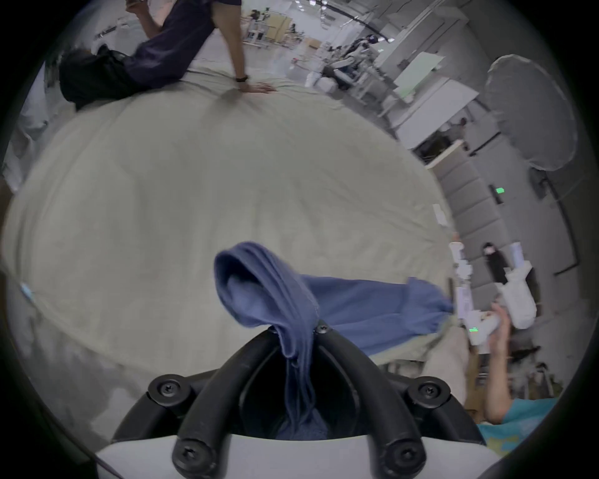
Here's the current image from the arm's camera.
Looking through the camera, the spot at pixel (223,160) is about 31.4 centimeters away.
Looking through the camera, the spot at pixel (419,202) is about 69.7 centimeters away.
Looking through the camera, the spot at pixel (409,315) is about 35.6 centimeters away.
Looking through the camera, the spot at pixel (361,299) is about 32.4 centimeters away.
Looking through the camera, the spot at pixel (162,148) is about 26.2 centimeters away.
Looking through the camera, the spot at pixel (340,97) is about 251.0 centimeters away.
